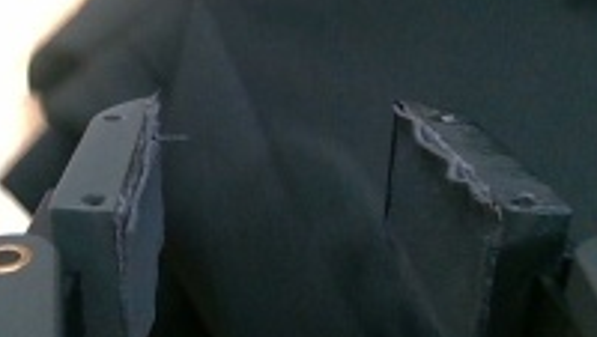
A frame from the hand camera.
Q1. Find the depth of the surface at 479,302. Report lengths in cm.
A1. Depth: 8.0 cm.

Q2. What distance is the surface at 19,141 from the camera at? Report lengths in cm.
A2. Somewhere near 17.3 cm.

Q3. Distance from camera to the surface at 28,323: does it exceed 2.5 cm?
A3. Yes

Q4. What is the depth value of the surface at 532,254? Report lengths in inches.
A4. 3.0 in.

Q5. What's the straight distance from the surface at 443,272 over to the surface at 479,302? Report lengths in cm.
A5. About 1.0 cm.

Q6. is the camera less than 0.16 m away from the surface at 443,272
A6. Yes

